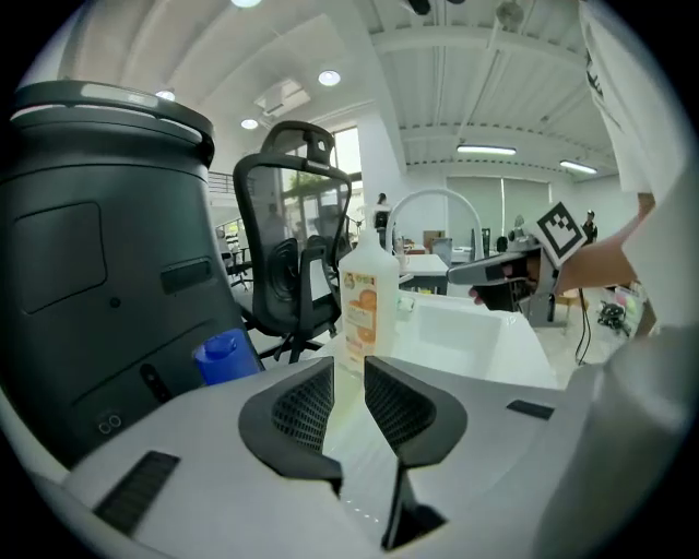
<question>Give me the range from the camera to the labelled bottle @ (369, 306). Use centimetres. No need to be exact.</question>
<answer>Roughly 27 cm</answer>
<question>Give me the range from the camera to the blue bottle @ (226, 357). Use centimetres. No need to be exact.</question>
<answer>Roughly 12 cm</answer>
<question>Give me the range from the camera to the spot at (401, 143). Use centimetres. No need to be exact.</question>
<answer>Roughly 246 cm</answer>
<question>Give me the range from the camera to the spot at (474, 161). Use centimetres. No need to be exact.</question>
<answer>Roughly 337 cm</answer>
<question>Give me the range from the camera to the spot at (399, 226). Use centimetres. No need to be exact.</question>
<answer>Roughly 464 cm</answer>
